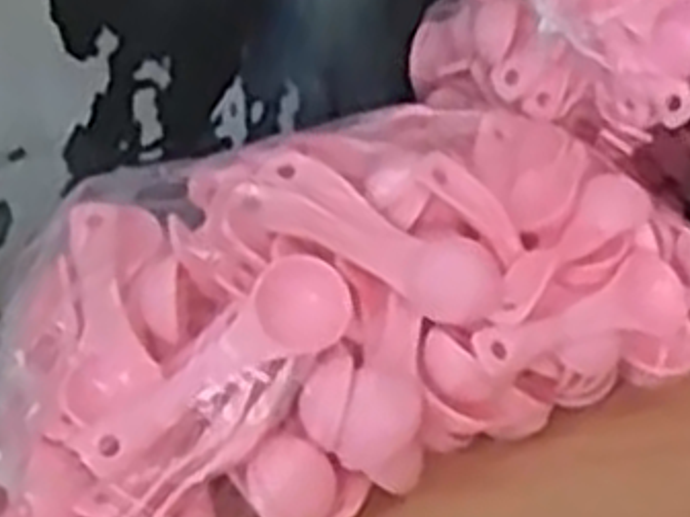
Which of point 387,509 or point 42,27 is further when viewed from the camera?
point 42,27

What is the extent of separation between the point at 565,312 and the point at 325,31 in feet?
3.23

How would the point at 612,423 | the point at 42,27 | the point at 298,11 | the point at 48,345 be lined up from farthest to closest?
the point at 298,11
the point at 42,27
the point at 612,423
the point at 48,345

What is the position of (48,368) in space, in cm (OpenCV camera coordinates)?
(-10.7, 4.0, 56.5)

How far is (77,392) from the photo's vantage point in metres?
0.56

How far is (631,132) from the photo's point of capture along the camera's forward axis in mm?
716

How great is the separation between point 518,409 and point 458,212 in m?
0.08

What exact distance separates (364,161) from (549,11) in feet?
0.39

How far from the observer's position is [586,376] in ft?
2.06

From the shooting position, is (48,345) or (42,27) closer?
(48,345)

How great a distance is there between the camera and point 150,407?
1.842 ft

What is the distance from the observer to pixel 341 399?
1.842 ft

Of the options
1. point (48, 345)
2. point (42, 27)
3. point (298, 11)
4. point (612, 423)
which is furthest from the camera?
point (298, 11)

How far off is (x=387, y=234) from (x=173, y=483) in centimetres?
13.2

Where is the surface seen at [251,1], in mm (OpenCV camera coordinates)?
(-86, -240, 1460)

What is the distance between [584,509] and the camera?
0.58 meters

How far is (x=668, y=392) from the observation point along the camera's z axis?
651mm

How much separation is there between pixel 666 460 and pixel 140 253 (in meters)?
0.23

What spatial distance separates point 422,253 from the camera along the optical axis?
23.91 inches

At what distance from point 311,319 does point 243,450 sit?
0.05 m

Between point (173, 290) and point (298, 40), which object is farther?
point (298, 40)

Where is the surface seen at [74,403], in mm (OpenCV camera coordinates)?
(-96, 52, 560)

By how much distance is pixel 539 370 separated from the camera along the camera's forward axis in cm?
61.1
